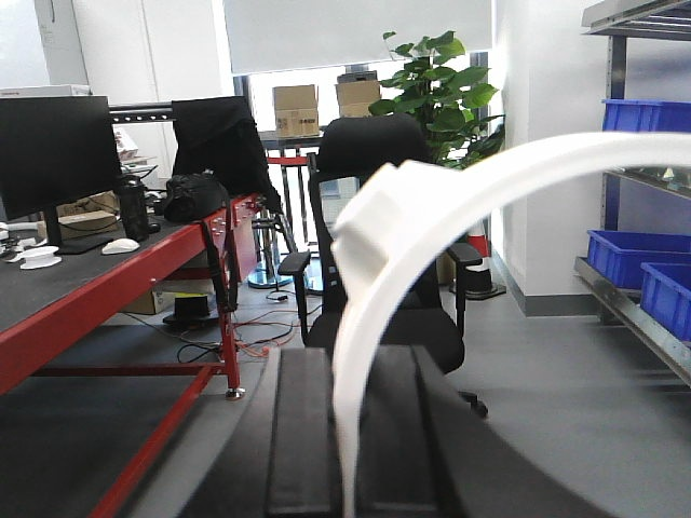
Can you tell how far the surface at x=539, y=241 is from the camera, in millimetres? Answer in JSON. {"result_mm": 2427}
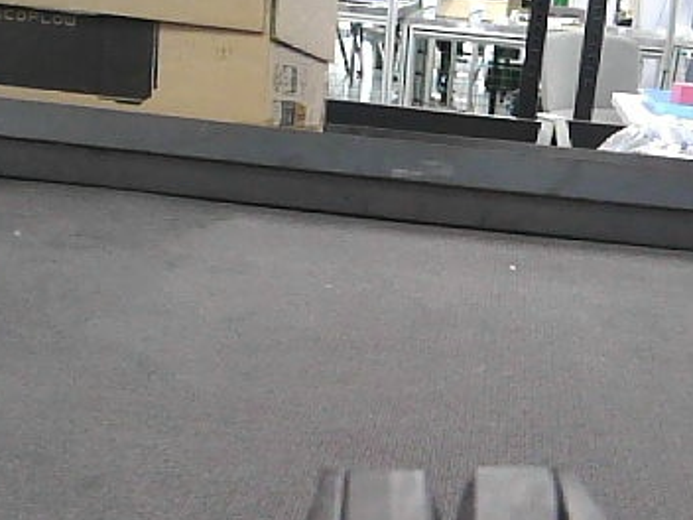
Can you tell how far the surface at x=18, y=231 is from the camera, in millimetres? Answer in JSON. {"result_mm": 810}
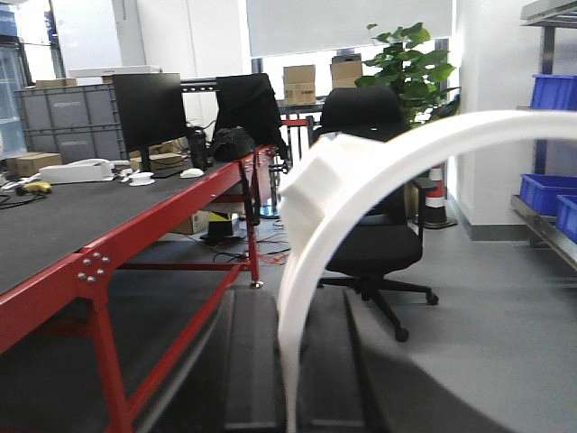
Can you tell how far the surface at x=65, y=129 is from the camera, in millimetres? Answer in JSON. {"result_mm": 2388}
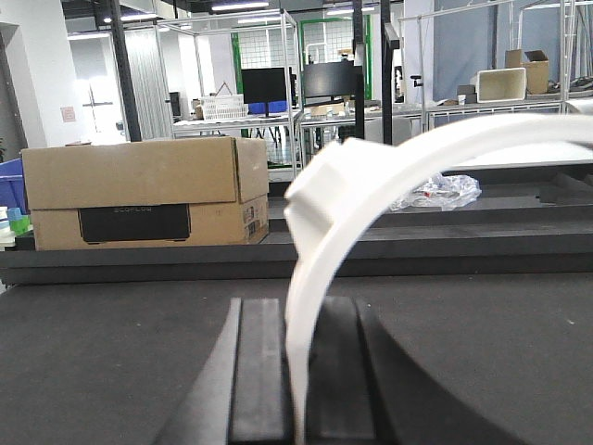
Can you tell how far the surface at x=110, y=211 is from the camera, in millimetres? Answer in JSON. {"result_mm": 941}
